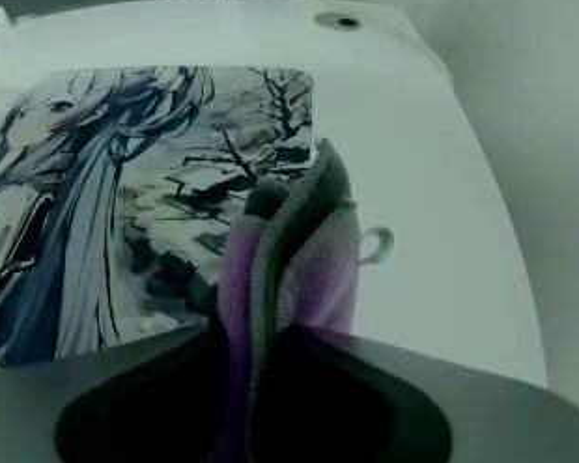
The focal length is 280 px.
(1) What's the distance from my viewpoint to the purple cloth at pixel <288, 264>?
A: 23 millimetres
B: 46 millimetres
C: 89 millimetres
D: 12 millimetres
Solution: C
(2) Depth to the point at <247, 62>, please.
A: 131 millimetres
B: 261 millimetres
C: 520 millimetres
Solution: B
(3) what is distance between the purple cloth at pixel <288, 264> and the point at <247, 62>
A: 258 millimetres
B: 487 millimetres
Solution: A
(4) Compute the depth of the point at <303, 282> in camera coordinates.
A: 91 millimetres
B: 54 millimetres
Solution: A
